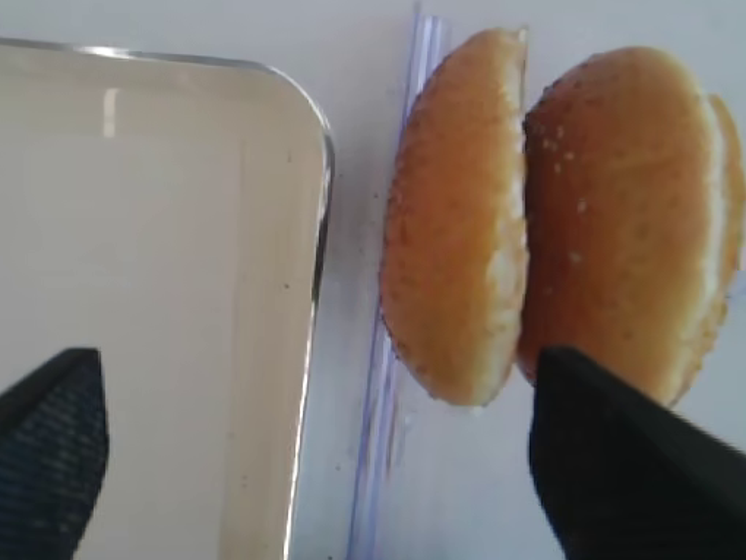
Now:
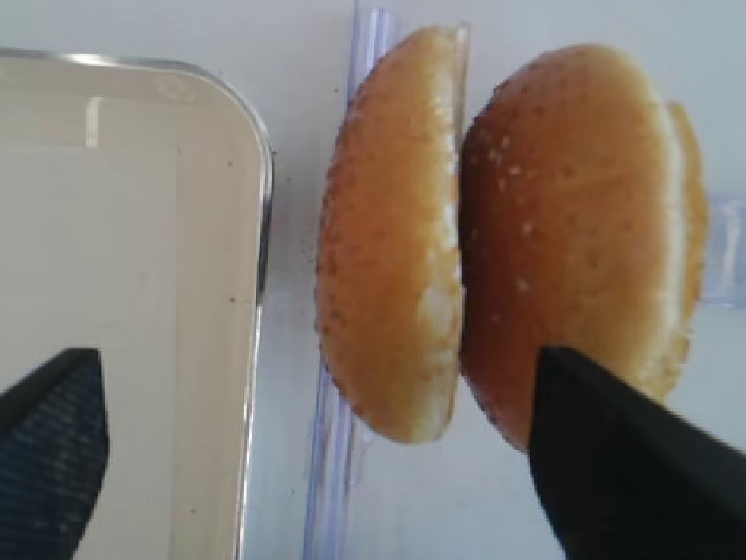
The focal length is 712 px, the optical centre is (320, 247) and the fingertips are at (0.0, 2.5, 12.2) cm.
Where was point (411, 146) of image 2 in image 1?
[483, 128]
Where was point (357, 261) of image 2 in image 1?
[429, 229]
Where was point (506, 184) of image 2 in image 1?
[562, 168]
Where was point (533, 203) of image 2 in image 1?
[587, 184]
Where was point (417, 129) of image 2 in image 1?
[488, 112]
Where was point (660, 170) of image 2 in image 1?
[704, 153]
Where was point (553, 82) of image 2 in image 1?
[605, 77]
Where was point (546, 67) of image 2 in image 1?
[597, 66]
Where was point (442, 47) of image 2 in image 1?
[508, 44]
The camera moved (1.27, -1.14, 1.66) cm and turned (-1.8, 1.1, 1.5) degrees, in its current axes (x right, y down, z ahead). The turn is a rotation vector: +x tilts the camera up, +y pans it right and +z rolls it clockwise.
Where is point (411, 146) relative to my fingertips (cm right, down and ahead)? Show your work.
Same point in image 1: (483, 128)
Lens distortion: small
Without the rotation = (483, 128) rotated by (1.8, -1.1, -1.5) degrees = (466, 101)
Parallax in x = 466 − 411 = 55 px
Pixels from centre = 466 − 320 = 146 px
Depth = (focal length × move right − pixels from centre × move ahead) ÷ parallax = (712 × 1.27 − 146 × 1.66) ÷ 55 = (904.24 − 242.36) ÷ 55 = 661.88 ÷ 55 = 12.0 cm
Right of the camera = (x − centre x) × depth ÷ focal length = (411 − 320) × 12.0 ÷ 712 = 1.5 cm
Down from the camera = (y − centre y) × depth ÷ focal length = (146 − 247) × 12.0 ÷ 712 = -1.7 cm
Offset = (right, down, depth) − fingertips = (1.5, -1.7, 12.0) − (0.0, 2.5, 12.2) = (1.5, -4.2, -0.2) cm
Between the fingers? no
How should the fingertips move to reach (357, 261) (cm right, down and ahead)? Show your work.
Same point in image 1: (429, 229)
Lens distortion: small
Without the rotation = (429, 229) rotated by (1.8, -1.1, -1.5) degrees = (414, 204)
Parallax in x = 414 − 357 = 57 px
Pixels from centre = 414 − 320 = 94 px
Depth = (focal length × move right − pixels from centre × move ahead) ÷ parallax = (712 × 1.27 − 94 × 1.66) ÷ 57 = (904.24 − 156.04) ÷ 57 = 748.2 ÷ 57 = 13.1 cm
Right of the camera = (x − centre x) × depth ÷ focal length = (357 − 320) × 13.1 ÷ 712 = 0.7 cm
Down from the camera = (y − centre y) × depth ÷ focal length = (261 − 247) × 13.1 ÷ 712 = 0.3 cm
Offset = (right, down, depth) − fingertips = (0.7, 0.3, 13.1) − (0.0, 2.5, 12.2) = (0.7, -2.2, 0.9) cm
Between the fingers? no
